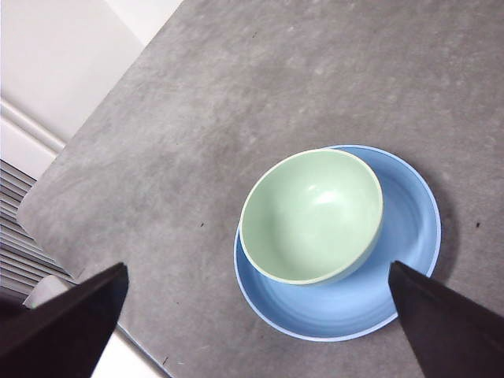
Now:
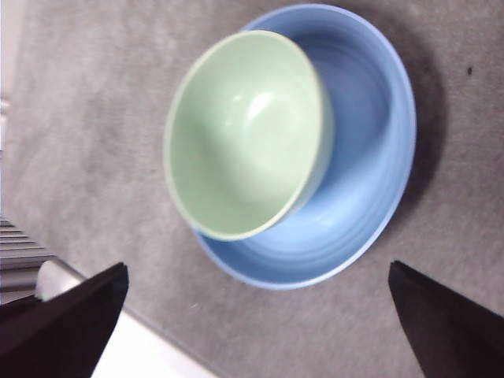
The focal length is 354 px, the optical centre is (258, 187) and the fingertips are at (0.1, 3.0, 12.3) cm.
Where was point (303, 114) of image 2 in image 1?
[356, 216]
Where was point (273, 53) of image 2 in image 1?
[350, 168]
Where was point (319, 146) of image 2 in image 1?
[372, 239]
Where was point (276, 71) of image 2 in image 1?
[347, 181]
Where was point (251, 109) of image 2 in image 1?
[317, 199]
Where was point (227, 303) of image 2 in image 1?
[239, 351]
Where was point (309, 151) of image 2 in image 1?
[362, 241]
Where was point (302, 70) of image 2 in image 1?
[368, 186]
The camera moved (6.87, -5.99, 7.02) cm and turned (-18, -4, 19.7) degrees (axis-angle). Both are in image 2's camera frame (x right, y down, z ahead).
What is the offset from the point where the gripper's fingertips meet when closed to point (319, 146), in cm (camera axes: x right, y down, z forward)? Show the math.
Same point in image 1: (372, 239)
Lens distortion: small
Corrected for the turn = (372, 239) rotated by (18, 4, -19.7) degrees = (394, 81)
Parallax in x = 394 - 319 = 75 px
Pixels from centre = 394 - 258 = 136 px
Depth = (focal length × move right - pixels from centre × move ahead) / parallax = (354 × 6.87 - 136 × 7.02) / 75 = (2431.98 - 954.72) / 75 = 1477.26 / 75 = 19.7 cm
Right of the camera = (x - centre x) × depth / focal length = (319 - 258) × 19.7 / 354 = 3.4 cm
Down from the camera = (y - centre y) × depth / focal length = (146 - 187) × 19.7 / 354 = -2.3 cm
From the fingertips = (right, down, depth) - fingertips = (3.4, -2.3, 19.7) - (0.1, 3.0, 12.3) = (3.3, -5.3, 7.4) cm
Would closing now pinch that exact spot? no
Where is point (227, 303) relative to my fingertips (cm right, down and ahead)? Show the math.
Same point in image 1: (239, 351)
Lens distortion: small
Corrected for the turn = (239, 351) rotated by (18, 4, -19.7) degrees = (298, 225)
Parallax in y = 225 - 303 = -78 px
Pixels from centre = 225 - 187 = 38 px
Depth = (focal length × move down - pixels from centre × move ahead) / parallax = (354 × (-5.99) - 38 × 7.02) / (-78) = (-2120.46 - 266.76) / (-78) = -2387.22 / (-78) = 30.6 cm
Right of the camera = (x - centre x) × depth / focal length = (227 - 258) × 30.6 / 354 = -2.7 cm
Down from the camera = (y - centre y) × depth / focal length = (303 - 187) × 30.6 / 354 = 10.0 cm
From the fingertips = (right, down, depth) - fingertips = (-2.7, 10.0, 30.6) - (0.1, 3.0, 12.3) = (-2.8, 7.0, 18.3) cm
Would closing now pinch that exact spot? no
